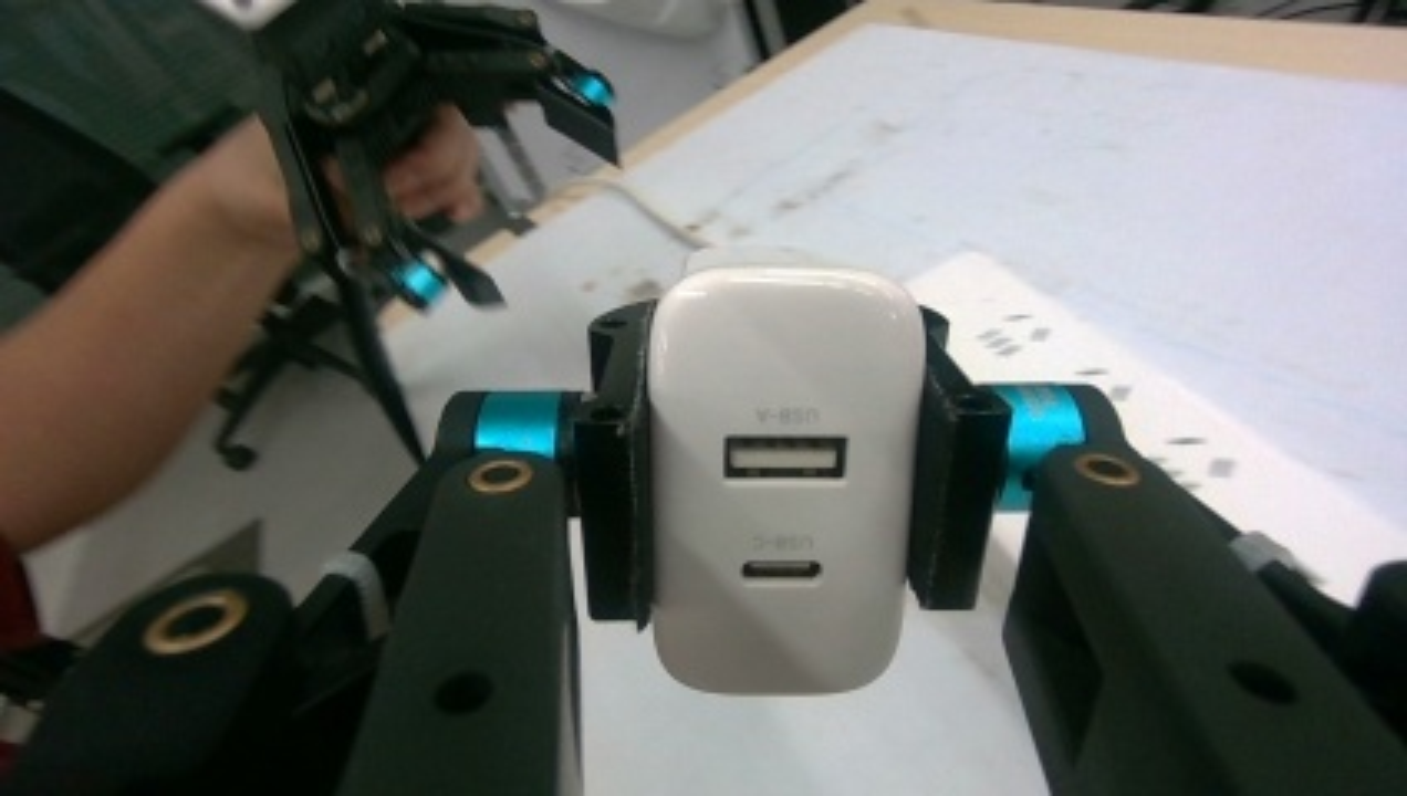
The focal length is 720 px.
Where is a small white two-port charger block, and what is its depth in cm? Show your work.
Pixel: (784, 333)
Edge pixels: (655, 470), (910, 470)
Size in pixels = 910 − 655 = 255 px
Actual size ≈ 3.3 cm
Distance from the camera = focal length × actual size ÷ size in pixels = 720 × 3.3 ÷ 255 = 9.3 cm
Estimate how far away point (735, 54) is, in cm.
184.8
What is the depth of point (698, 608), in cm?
9.7
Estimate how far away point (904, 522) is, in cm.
9.5
